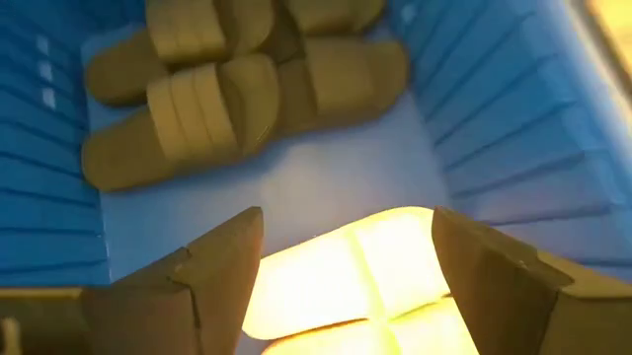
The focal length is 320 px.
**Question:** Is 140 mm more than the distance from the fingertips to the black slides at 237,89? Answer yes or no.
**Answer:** no

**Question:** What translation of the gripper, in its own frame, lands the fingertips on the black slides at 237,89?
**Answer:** left 89 mm; up 26 mm; forward 234 mm

